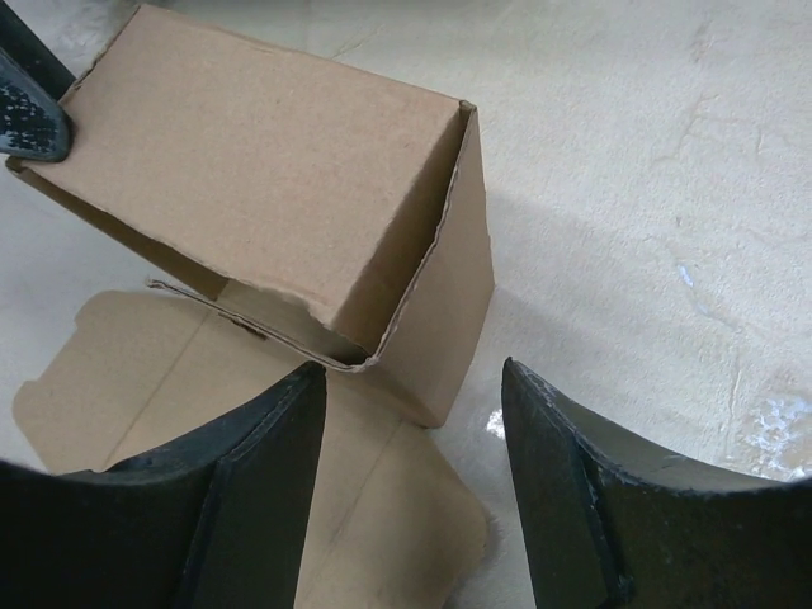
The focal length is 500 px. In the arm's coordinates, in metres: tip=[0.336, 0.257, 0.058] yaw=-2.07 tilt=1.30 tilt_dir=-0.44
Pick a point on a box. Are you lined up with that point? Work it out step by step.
Box: at (306, 189)
Going straight down, the gripper lands at: (411, 372)
Offset right in the picture ≈ -0.011 m
Offset up in the picture ≈ 0.025 m
Picture right, in the arm's axes = (cos(yaw), sin(yaw)) = (cos(-2.07), sin(-2.07)) = (-0.479, -0.878)
Picture up, in the arm's axes = (-sin(yaw), cos(yaw)) = (0.878, -0.479)
Move = offset right × picture right + offset up × picture up = -0.011 × (-0.479, -0.878) + 0.025 × (0.878, -0.479) = (0.027, -0.002) m
New position = tip + move = (0.336, 0.257) + (0.027, -0.002) = (0.363, 0.255) m
Length of the move = √(0.027² + (-0.002)²) = 0.027 m
Lined up (within 0.02 m)? 0.027 ≥ 0.02, so no
